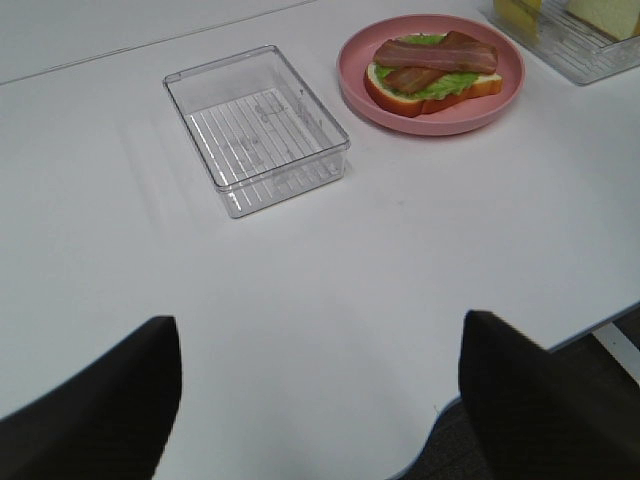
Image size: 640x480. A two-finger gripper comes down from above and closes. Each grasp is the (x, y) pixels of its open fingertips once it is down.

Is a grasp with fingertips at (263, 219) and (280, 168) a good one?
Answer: Yes

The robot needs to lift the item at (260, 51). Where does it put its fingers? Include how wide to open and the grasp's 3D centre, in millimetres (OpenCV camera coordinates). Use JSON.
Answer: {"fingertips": [[173, 160], [221, 150]], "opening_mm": 50, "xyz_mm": [-124, -64, 509]}

